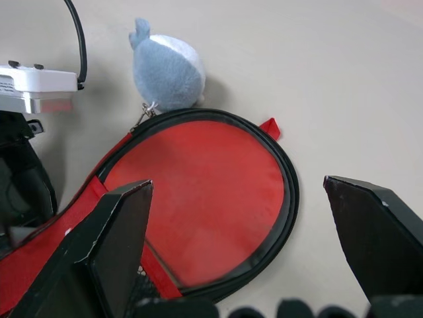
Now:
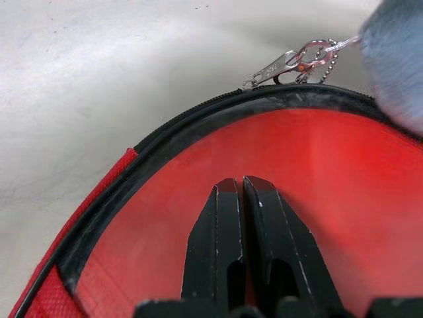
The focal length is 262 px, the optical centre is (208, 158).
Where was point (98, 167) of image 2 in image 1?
[104, 134]
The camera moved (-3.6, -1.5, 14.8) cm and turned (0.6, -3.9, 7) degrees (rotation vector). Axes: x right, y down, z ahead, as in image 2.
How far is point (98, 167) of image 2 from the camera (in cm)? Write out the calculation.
Same point in image 1: (104, 134)
Lens distortion: small
Corrected for the turn = (104, 134) rotated by (-0.6, 3.9, -7) degrees = (122, 149)
Parallax in x = 122 - 98 = 24 px
Pixels from centre = 122 - 208 = -86 px
Depth = (focal length * move right - pixels from centre * move ahead) / parallax = (262 * (-3.6) - (-86) * 14.8) / 24 = (-943.2 - (-1272.8)) / 24 = 329.6 / 24 = 13.7 cm
